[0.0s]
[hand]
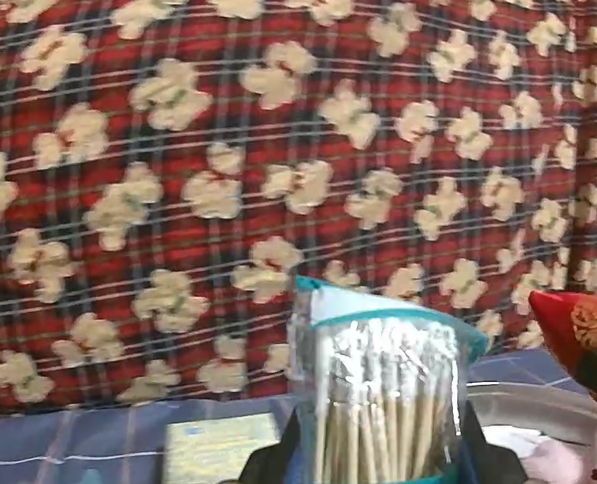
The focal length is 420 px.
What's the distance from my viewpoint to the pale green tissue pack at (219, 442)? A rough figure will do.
roughly 0.29 meters
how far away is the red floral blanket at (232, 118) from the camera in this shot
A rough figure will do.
roughly 0.40 meters
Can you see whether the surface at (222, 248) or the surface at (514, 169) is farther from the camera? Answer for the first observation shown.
the surface at (514, 169)
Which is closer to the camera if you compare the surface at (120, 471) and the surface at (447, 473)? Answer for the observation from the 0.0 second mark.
the surface at (447, 473)
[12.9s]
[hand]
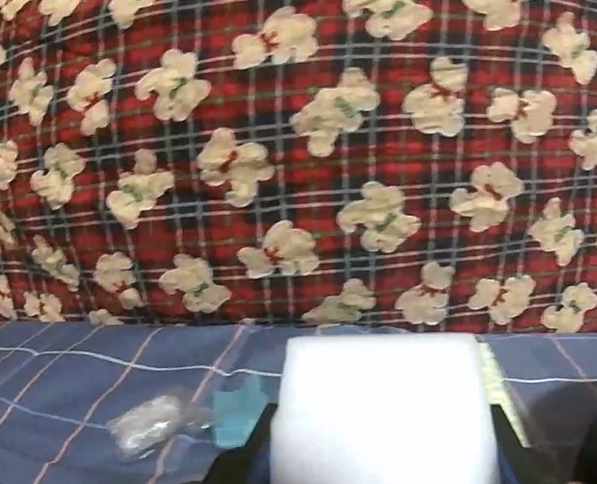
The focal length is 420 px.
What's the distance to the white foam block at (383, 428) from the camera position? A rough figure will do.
roughly 0.09 meters
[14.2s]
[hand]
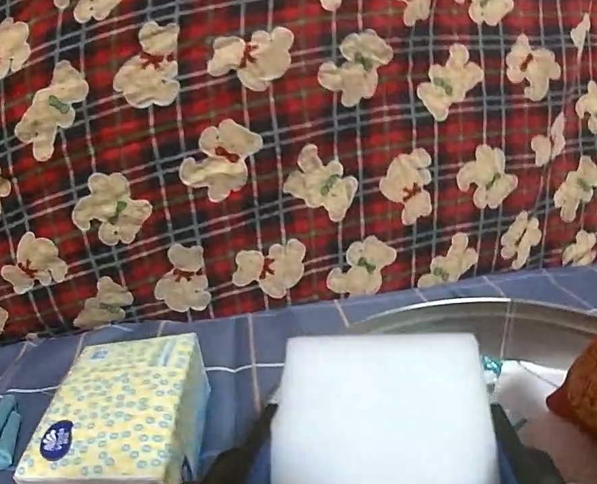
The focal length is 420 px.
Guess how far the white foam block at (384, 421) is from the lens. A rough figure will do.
roughly 0.09 meters
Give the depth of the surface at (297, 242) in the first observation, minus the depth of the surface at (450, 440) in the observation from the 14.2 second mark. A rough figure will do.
0.37 meters
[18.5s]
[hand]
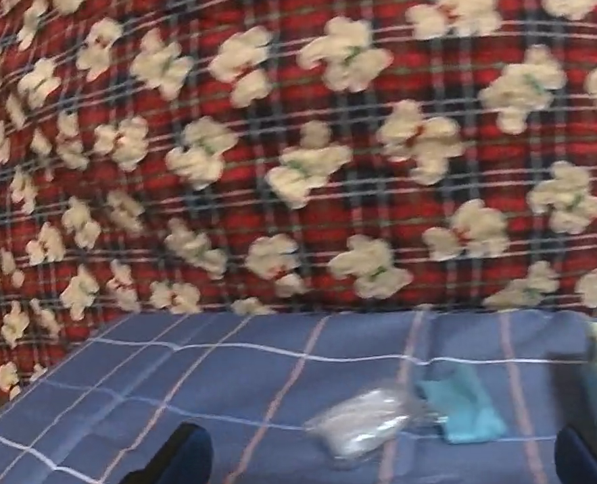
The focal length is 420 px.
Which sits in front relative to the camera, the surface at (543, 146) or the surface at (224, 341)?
the surface at (543, 146)
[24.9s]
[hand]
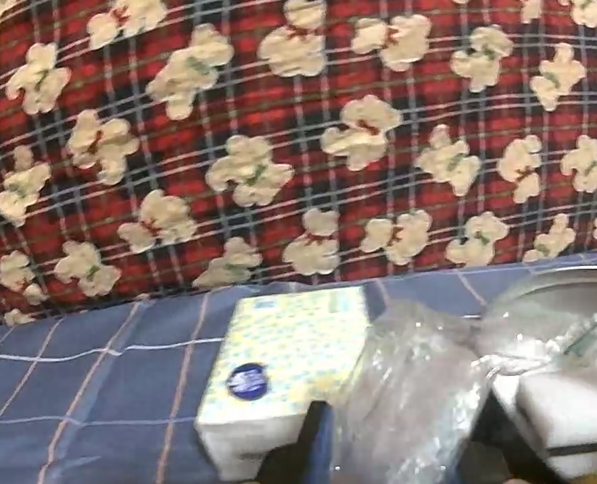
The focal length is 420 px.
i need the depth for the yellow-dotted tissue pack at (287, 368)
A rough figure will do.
roughly 0.21 meters
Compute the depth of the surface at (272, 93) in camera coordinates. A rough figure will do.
roughly 0.36 meters
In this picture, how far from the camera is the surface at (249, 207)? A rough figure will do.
roughly 0.40 meters
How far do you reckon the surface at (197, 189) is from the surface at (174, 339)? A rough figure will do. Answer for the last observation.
roughly 0.14 meters
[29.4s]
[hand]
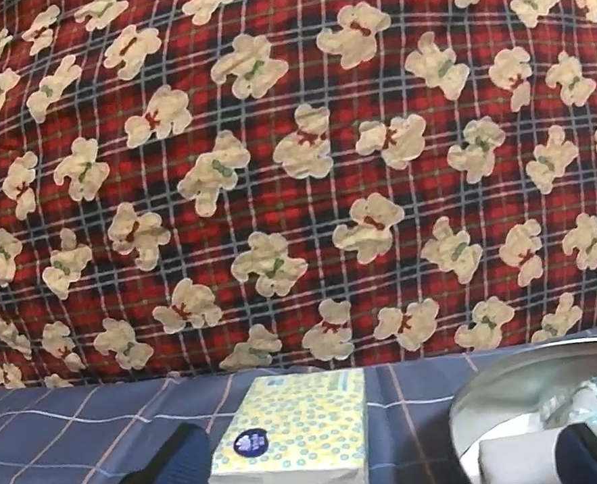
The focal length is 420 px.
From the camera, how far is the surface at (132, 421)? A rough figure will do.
roughly 0.37 meters
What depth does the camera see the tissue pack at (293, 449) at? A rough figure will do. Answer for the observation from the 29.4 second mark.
roughly 0.21 meters
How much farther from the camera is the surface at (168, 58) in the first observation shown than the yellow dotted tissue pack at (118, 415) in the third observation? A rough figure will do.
0.18 meters
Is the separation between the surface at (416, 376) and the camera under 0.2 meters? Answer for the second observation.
yes
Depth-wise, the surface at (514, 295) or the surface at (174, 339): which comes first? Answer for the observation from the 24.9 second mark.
the surface at (514, 295)
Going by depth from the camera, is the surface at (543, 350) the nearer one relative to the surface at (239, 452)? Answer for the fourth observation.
no
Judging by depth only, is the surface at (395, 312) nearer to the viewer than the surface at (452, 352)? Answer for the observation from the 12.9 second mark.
no
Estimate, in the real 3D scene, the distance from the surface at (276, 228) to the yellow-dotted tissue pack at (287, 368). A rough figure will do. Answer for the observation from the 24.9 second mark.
roughly 0.22 meters
